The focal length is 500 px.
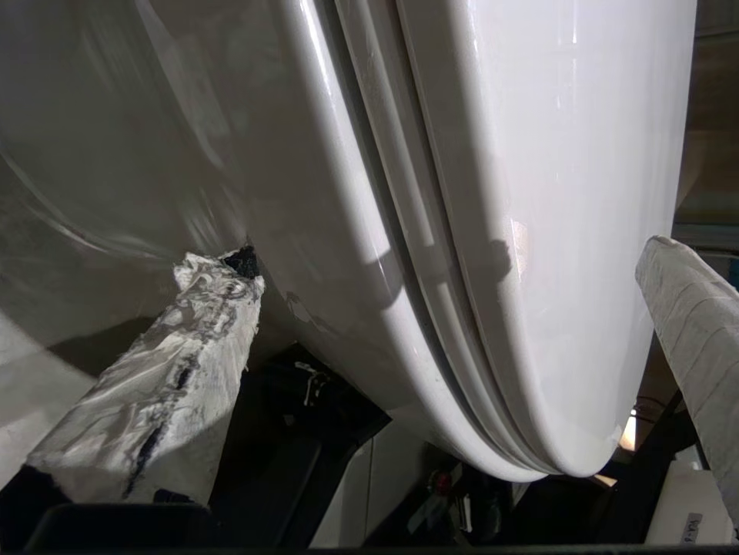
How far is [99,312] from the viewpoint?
52.7cm

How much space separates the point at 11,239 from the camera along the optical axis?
47.8 centimetres

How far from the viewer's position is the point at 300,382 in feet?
1.577

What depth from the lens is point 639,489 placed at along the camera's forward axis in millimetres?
418

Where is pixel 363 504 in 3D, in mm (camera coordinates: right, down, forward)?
(-5, 211, 471)

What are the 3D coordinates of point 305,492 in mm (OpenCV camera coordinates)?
(-54, 184, 437)

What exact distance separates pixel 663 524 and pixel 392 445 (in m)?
0.240

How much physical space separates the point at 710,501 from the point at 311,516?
0.326 m

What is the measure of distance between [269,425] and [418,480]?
0.587 feet

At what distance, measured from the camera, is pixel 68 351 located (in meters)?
0.509

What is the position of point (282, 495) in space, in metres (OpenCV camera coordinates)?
(-0.074, 0.188, 0.442)

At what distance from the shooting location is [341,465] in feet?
1.438

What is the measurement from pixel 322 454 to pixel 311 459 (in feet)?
0.034

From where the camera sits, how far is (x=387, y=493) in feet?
1.638

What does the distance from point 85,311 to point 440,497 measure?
43.0cm

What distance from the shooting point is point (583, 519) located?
454 millimetres

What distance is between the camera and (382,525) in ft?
1.647

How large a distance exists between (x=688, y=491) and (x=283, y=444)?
34.6 cm
